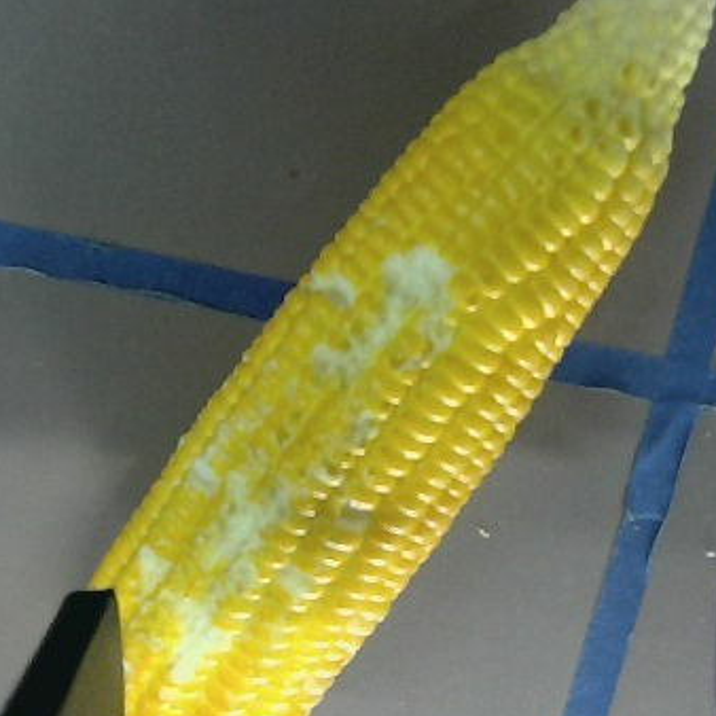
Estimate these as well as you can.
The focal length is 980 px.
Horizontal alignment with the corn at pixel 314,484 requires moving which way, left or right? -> For the corn at pixel 314,484, it's left.
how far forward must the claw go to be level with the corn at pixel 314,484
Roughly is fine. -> I'd say 12 millimeters.
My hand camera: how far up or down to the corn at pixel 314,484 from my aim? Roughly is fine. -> Estimate: 16 millimeters up.
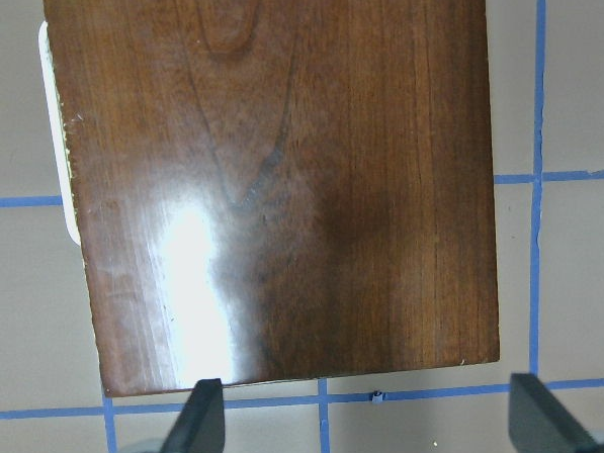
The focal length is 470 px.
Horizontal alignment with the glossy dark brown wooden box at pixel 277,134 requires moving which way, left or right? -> For the glossy dark brown wooden box at pixel 277,134, it's left.
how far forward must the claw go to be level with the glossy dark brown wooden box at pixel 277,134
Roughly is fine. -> I'd say 138 millimeters.
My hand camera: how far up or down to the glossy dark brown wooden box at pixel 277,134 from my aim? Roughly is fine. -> Estimate: 93 millimeters up.
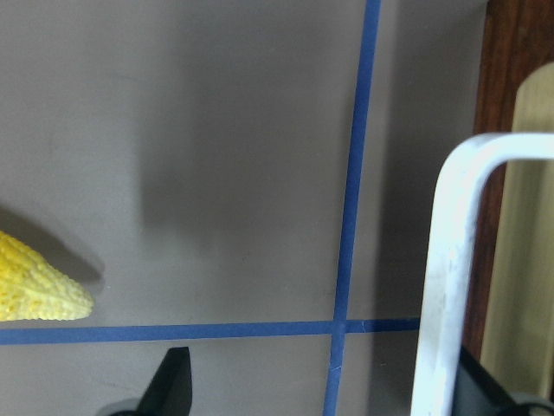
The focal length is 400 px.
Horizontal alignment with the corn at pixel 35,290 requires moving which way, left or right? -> For the corn at pixel 35,290, it's left.
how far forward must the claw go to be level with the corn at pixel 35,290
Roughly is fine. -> I'd say 41 millimeters.
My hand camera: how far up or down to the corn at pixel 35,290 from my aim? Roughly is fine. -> Estimate: 12 millimeters up.
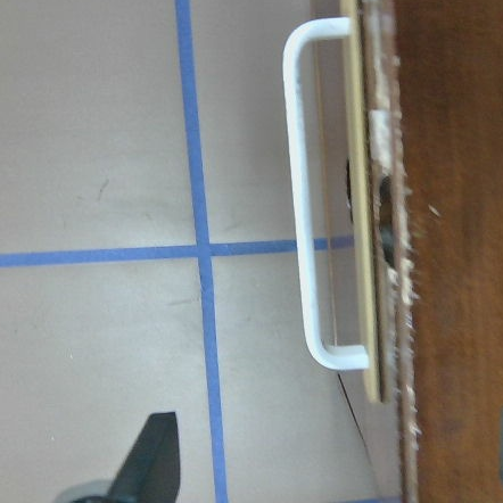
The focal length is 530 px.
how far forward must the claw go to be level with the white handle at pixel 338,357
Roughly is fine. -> I'd say 100 millimeters.
